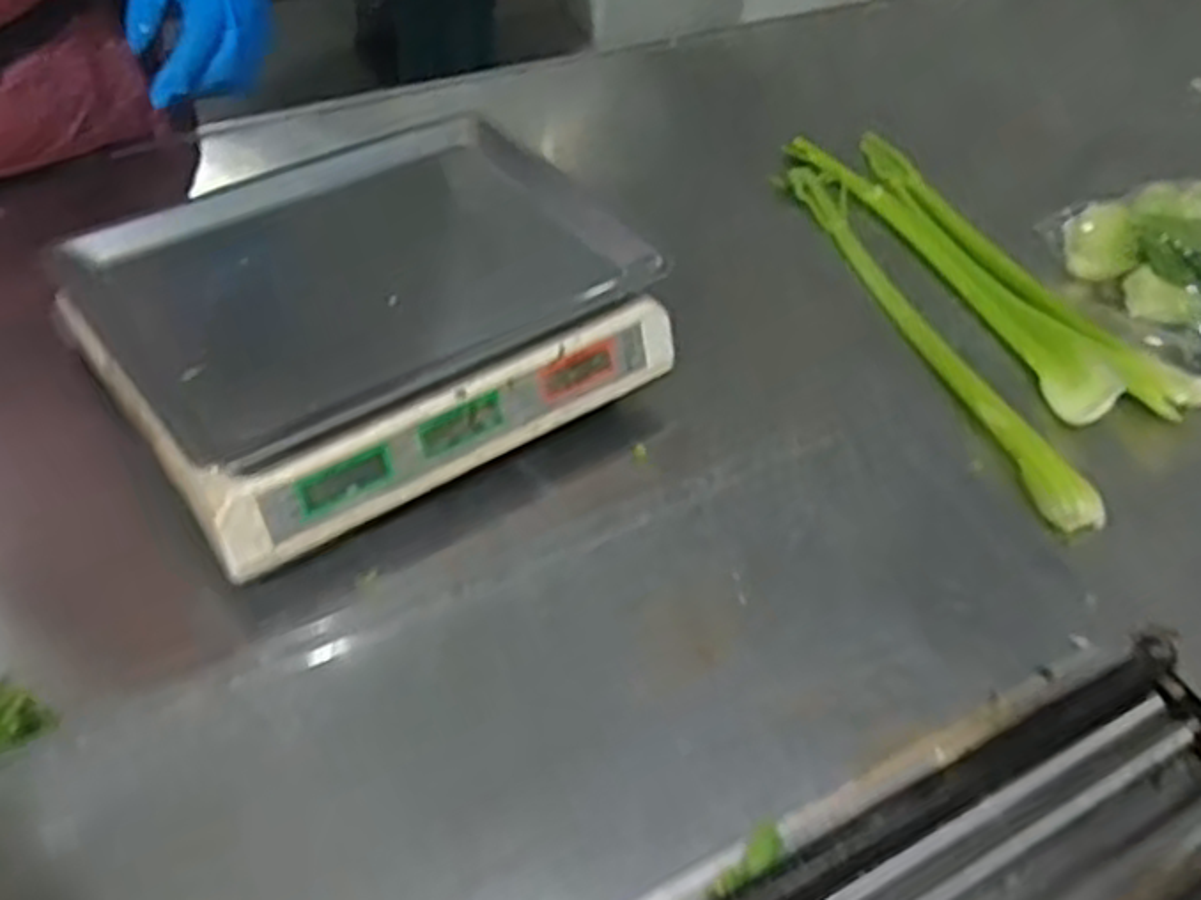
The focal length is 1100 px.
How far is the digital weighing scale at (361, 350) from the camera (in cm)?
75.1
